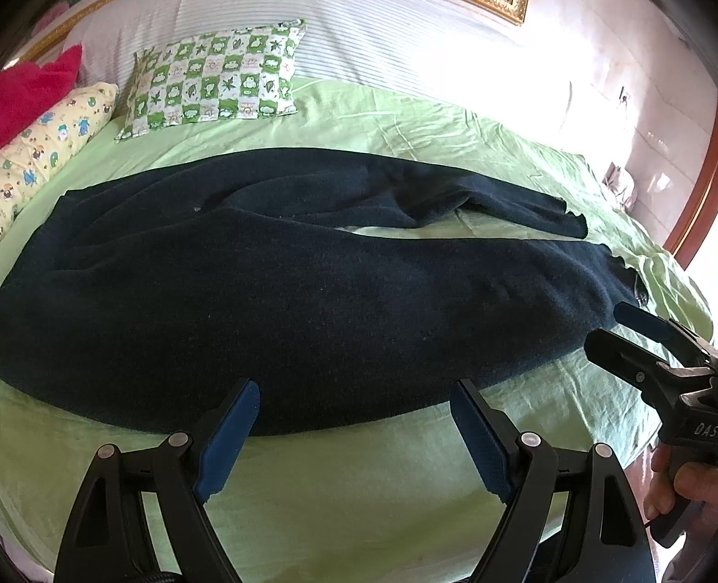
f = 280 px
The spot at pixel (267, 167) appears at a camera distance of 10.4 inches.
The depth of the spot at pixel (249, 217) is 7.7 inches.
The estimated depth of the spot at pixel (332, 347) from the camera is 6.2 inches.
The depth at the spot at pixel (516, 469) is 2.3 inches.
The straight-line distance between the spot at pixel (267, 167) and the spot at pixel (212, 363) is 8.3 inches.
Measured point to point, the spot at pixel (332, 347) and the spot at pixel (249, 217) are 4.6 inches apart.
From the lens, the spot at pixel (212, 363) is about 5.4 inches away.
